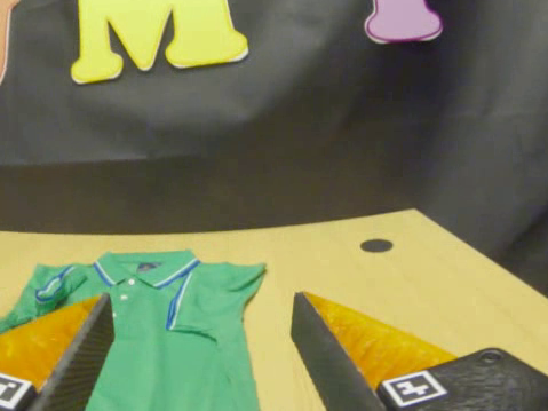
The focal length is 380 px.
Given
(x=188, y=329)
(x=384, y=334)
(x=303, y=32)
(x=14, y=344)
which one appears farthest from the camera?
(x=303, y=32)

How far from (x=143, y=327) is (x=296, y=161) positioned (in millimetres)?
416

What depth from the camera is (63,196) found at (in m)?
0.664

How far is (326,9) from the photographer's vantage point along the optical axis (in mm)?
543

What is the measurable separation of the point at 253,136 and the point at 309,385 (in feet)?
1.520

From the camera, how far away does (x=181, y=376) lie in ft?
1.111

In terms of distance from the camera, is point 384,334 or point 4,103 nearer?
point 384,334

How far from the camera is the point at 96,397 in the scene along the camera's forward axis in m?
0.289

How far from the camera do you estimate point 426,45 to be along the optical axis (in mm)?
563

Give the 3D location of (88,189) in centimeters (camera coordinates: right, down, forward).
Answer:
(-36.3, -2.6, 65.8)

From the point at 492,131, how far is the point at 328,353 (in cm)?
68.1

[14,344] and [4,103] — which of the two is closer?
[14,344]

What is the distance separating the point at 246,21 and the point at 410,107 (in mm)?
346

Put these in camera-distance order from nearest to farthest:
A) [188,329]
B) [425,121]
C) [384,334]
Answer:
1. [384,334]
2. [188,329]
3. [425,121]

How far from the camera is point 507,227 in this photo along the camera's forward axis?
0.668 meters

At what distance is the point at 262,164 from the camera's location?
0.661m

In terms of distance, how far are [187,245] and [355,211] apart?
0.340 metres

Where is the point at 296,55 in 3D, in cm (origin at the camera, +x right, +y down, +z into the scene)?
(4.7, -28.4, 57.5)

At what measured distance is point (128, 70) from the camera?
1.930 feet

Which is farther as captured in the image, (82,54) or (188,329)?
(82,54)

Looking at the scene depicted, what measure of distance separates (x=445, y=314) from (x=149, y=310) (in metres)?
0.374

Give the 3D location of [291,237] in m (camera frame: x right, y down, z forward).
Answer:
(0.033, 0.068, 0.681)

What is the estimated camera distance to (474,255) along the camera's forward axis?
53.1cm
